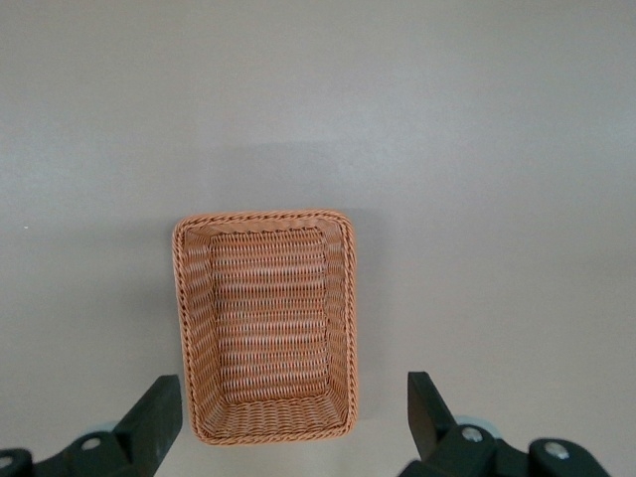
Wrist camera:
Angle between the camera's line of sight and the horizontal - 81°
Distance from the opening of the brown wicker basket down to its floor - 0.053 meters
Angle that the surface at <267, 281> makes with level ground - 0°
